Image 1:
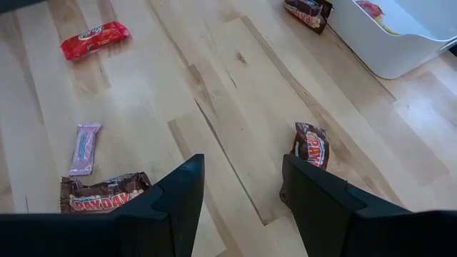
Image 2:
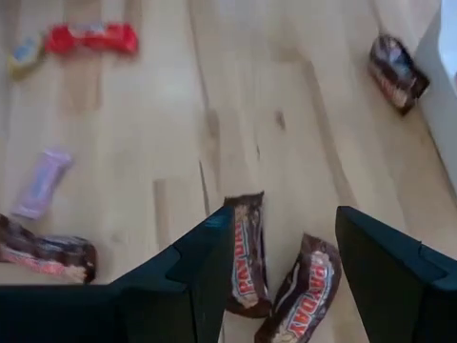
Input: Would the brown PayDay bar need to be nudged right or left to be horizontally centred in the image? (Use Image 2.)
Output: Left.
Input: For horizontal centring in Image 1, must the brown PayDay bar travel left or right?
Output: Right.
